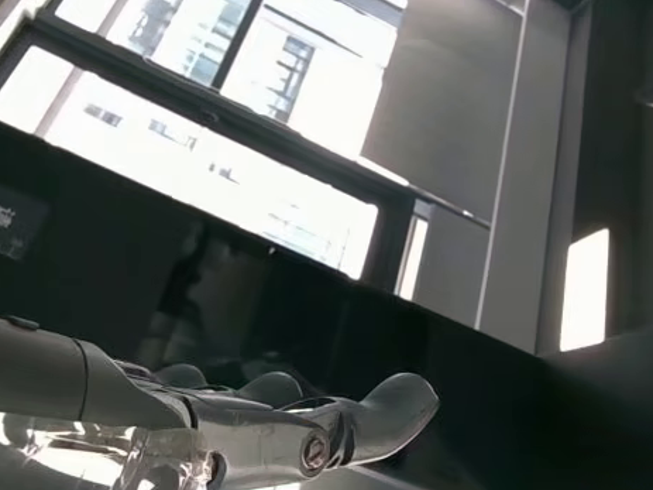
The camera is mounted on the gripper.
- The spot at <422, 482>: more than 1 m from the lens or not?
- No
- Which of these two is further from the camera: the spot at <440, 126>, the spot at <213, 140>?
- The spot at <440, 126>
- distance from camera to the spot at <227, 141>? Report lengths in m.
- 3.00 m
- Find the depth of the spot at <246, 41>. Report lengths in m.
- 3.23 m
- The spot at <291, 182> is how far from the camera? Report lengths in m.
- 3.09 m
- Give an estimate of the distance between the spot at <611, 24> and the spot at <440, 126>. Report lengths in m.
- 1.45 m
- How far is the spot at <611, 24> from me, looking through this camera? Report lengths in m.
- 4.02 m
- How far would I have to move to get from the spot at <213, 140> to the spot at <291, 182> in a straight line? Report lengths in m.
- 0.45 m
